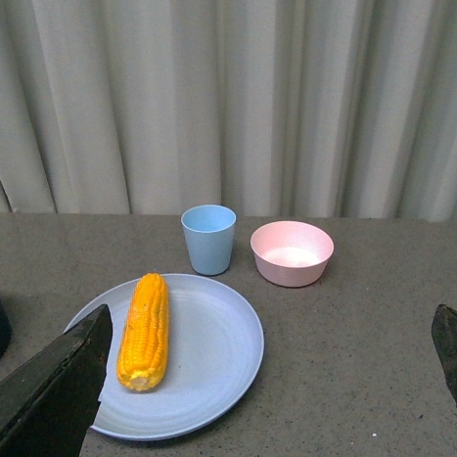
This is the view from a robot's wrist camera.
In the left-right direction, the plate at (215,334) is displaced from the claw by 1.1 in left.
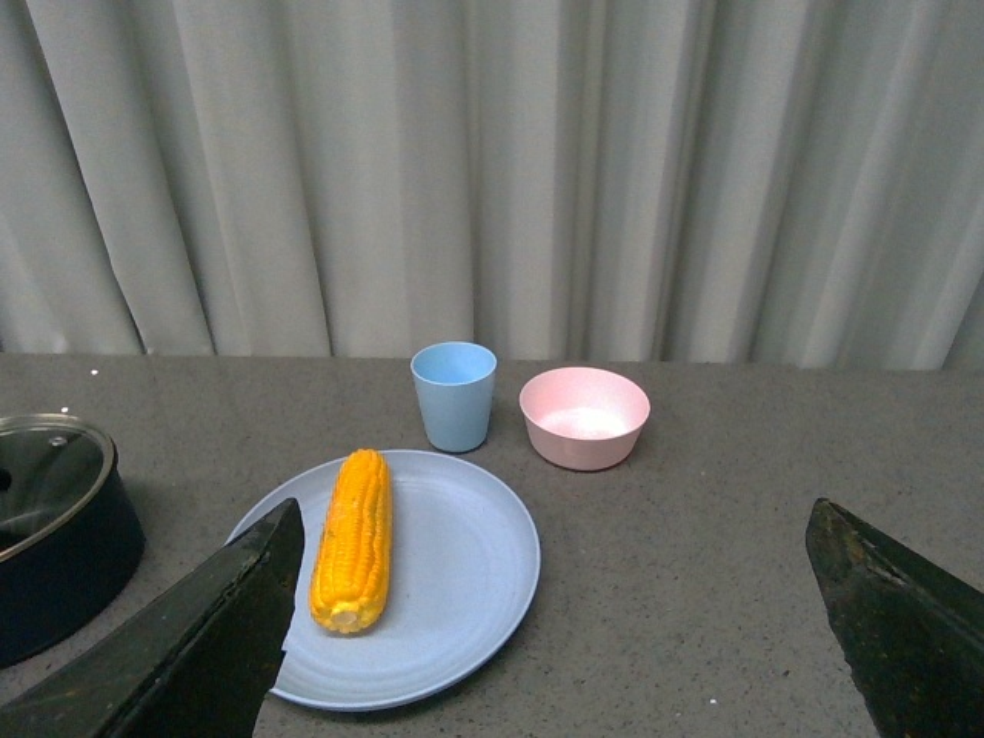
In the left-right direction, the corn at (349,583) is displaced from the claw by 3.8 in left.
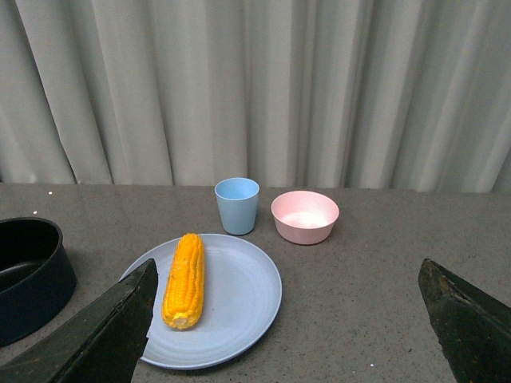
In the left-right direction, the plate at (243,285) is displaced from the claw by 1.0 in left.
